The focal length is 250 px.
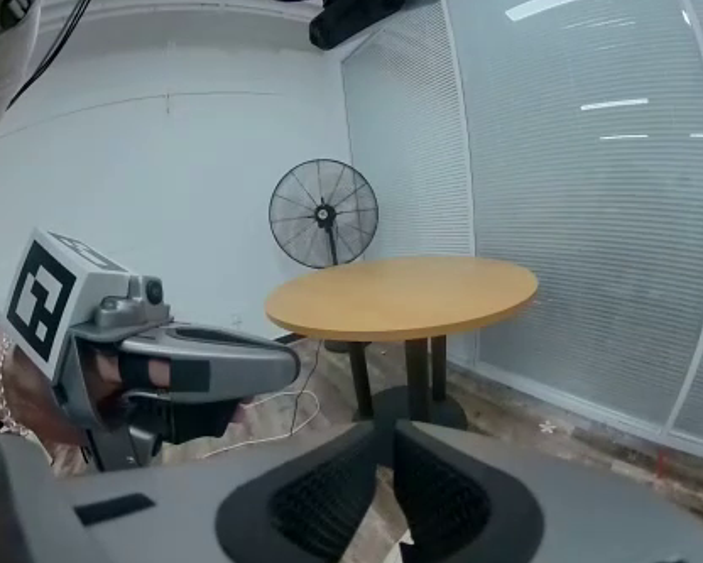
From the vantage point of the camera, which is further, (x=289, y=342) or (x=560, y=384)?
(x=289, y=342)

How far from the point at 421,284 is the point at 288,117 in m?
1.90

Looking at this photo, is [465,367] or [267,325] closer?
[465,367]

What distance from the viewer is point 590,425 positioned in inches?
30.44

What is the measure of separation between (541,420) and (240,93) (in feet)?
9.42

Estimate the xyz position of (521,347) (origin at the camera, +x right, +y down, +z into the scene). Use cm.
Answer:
(87.6, 33.8, 113.0)

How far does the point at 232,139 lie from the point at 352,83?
1007 millimetres

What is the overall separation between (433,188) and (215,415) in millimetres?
1509

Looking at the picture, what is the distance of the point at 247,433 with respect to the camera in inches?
46.33

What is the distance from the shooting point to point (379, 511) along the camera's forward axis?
27.85 inches

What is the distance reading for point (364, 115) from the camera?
1758mm

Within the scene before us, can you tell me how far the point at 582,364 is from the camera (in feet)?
2.81

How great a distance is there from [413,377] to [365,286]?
347 millimetres

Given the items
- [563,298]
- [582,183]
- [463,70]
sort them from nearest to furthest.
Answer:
1. [582,183]
2. [563,298]
3. [463,70]

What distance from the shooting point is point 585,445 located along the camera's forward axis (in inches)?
27.41

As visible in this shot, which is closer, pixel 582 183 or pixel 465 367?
pixel 582 183

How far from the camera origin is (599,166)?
0.67m

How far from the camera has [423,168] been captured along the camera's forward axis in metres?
1.44

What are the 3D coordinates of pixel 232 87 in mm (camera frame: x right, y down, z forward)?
(-953, -1503, 1686)

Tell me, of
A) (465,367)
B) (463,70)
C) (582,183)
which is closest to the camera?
(582,183)

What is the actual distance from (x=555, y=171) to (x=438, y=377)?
107.5cm

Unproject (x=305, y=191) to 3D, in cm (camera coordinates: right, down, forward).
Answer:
(-34.0, -64.5, 181.6)

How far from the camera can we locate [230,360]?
5.63 inches
